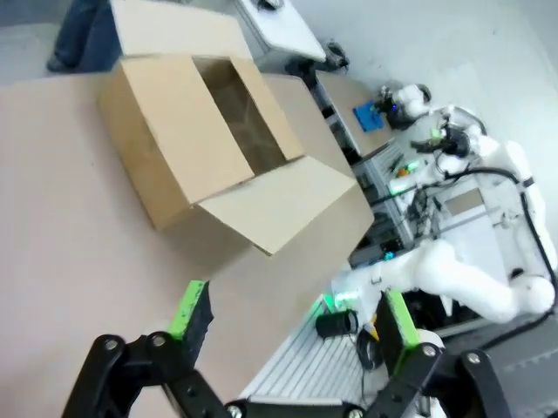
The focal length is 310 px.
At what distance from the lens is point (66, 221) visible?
36.8 cm

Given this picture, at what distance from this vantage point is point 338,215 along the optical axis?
937 mm

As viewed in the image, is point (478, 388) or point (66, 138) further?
point (66, 138)

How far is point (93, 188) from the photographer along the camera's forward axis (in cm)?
42.1

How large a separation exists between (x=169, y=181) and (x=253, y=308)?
0.269 meters

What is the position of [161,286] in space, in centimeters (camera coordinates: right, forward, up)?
(-18.5, 44.0, -9.1)

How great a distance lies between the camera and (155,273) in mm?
442

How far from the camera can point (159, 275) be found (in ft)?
1.458

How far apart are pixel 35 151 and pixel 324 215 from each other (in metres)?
0.710

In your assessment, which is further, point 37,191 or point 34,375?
point 37,191

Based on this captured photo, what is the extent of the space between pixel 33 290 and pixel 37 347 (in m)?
0.072

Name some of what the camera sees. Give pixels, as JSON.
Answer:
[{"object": "box", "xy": [219, 140]}]

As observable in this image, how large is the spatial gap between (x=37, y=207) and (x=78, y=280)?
12.0cm

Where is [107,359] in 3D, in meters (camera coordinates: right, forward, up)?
(-0.058, 0.085, -0.044)

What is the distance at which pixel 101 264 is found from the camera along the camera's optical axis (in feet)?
1.261

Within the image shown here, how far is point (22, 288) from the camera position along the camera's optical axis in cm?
28.5

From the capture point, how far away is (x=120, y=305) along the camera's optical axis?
37.9 centimetres
